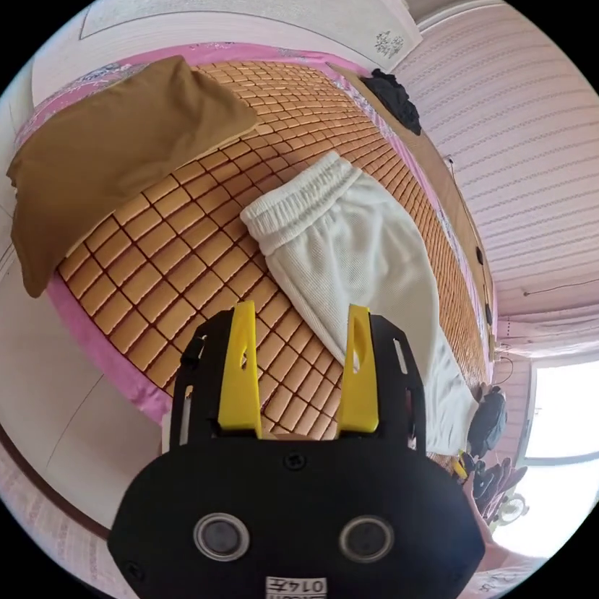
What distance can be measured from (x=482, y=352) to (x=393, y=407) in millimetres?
1266

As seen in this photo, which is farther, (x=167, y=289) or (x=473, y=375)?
(x=473, y=375)

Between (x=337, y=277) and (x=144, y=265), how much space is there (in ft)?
0.679

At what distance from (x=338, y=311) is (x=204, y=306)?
14.6 cm

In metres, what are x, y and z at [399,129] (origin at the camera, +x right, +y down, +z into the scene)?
(0.438, -0.755, 0.647)

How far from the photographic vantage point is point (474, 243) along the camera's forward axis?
1031 millimetres

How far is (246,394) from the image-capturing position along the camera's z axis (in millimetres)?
68

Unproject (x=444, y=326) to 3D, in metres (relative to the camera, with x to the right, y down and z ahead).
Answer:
(0.424, 0.077, 0.501)

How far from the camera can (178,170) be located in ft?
0.588

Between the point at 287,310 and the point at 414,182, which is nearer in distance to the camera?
the point at 287,310

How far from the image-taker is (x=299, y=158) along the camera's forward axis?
0.280 m

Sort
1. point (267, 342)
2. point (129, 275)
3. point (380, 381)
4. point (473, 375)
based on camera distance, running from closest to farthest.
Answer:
1. point (380, 381)
2. point (129, 275)
3. point (267, 342)
4. point (473, 375)

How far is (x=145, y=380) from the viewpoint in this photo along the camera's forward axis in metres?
0.145

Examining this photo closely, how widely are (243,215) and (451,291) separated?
2.243 ft

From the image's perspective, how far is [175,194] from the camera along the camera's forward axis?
0.581 ft

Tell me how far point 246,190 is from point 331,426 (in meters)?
0.318

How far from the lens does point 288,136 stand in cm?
27.8

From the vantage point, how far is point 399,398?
66mm

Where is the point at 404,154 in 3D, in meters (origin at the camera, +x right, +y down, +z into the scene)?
(0.386, -0.537, 0.577)

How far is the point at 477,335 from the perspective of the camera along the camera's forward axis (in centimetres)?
75.9

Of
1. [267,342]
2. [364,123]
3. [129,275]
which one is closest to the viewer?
[129,275]

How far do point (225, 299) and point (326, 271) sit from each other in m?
0.117

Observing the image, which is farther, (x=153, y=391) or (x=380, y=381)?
(x=153, y=391)
